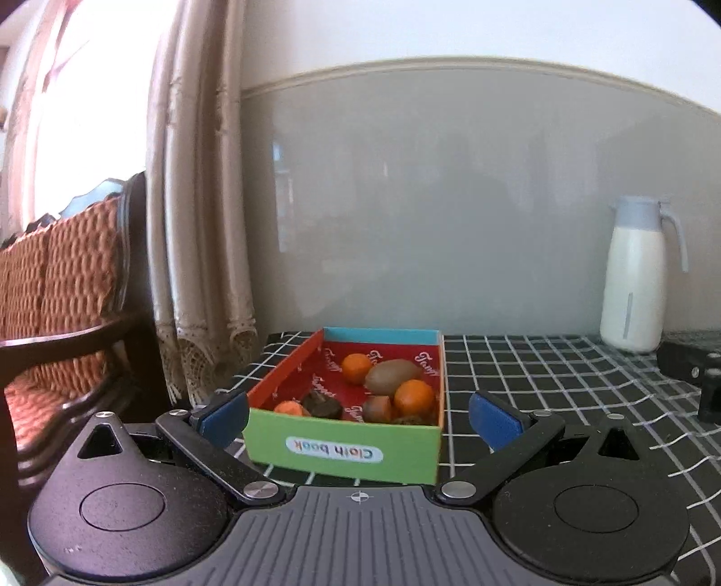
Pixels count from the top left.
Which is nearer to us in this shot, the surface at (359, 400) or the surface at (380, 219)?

surface at (359, 400)

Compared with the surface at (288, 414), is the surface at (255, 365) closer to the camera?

No

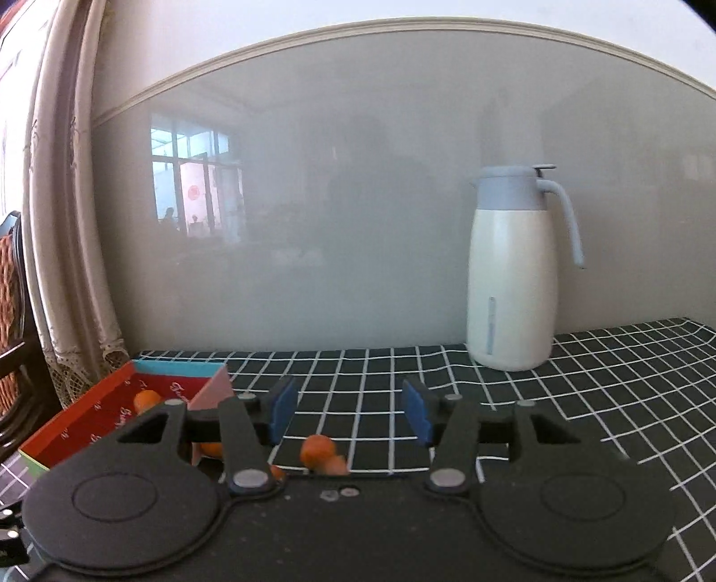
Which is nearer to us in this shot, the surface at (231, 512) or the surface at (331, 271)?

surface at (231, 512)

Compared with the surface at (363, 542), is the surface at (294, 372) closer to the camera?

No

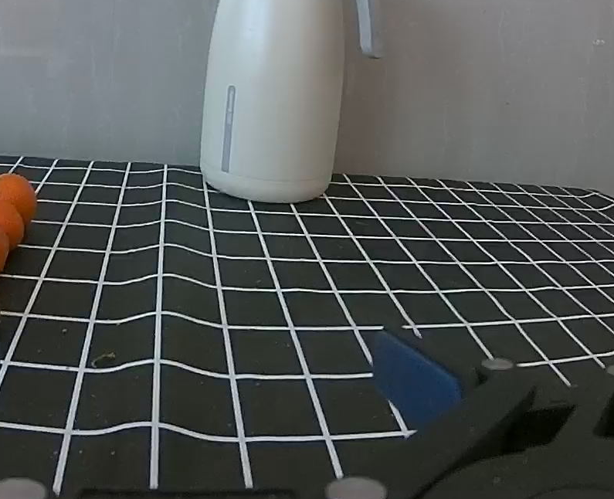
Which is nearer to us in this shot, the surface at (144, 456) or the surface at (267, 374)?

surface at (144, 456)

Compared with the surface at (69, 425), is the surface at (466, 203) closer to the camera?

No

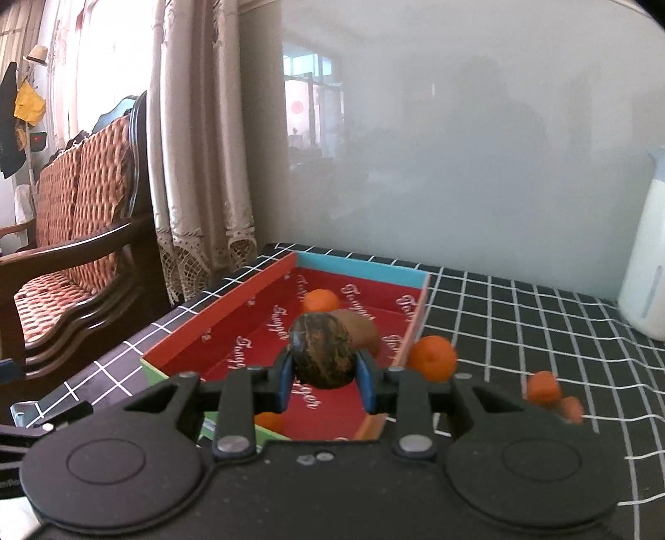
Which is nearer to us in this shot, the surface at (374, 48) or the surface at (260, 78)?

surface at (374, 48)

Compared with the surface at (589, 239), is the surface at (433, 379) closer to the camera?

Yes

